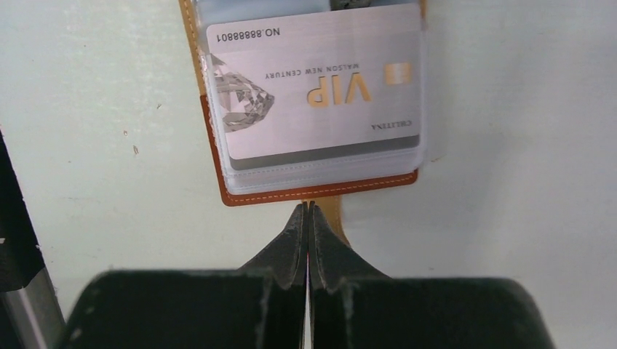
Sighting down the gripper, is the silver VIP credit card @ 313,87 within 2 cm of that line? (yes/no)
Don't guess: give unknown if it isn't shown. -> no
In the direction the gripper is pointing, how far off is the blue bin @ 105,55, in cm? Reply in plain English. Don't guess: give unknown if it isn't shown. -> unknown
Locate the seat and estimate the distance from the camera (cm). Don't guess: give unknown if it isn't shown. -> unknown
